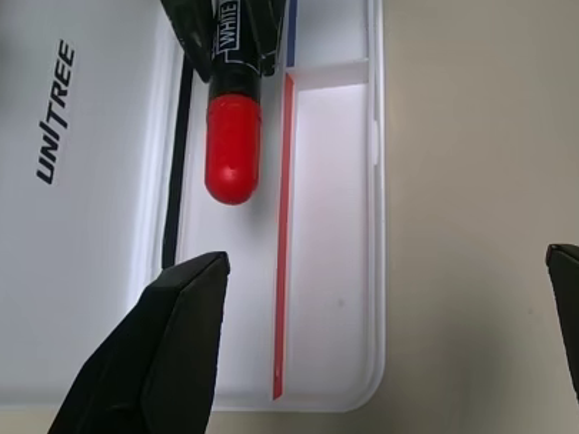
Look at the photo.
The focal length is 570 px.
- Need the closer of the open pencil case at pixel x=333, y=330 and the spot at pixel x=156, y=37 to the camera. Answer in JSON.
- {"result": "open pencil case at pixel x=333, y=330"}
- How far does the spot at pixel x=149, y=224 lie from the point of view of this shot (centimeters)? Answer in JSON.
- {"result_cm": 22.9}
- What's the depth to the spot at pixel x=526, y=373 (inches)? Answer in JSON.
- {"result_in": 7.2}
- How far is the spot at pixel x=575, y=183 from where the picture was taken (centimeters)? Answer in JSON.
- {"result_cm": 20.0}
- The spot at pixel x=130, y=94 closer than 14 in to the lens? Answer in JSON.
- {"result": true}
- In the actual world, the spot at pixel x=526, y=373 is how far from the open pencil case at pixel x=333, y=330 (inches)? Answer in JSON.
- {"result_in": 2.7}
